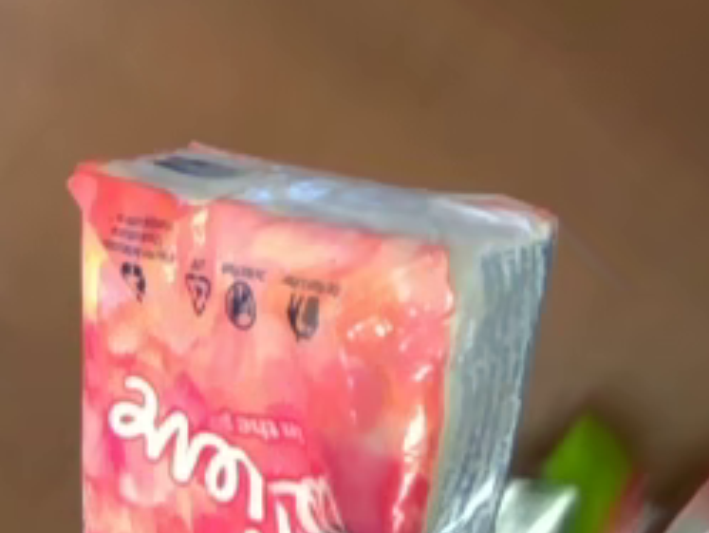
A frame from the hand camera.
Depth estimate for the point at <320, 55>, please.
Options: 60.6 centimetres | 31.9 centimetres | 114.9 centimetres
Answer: 31.9 centimetres
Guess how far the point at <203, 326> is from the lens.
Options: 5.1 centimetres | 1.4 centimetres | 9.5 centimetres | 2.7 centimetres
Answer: 9.5 centimetres
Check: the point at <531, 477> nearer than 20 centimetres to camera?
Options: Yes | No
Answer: No
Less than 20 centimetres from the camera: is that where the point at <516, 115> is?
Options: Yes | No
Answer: No
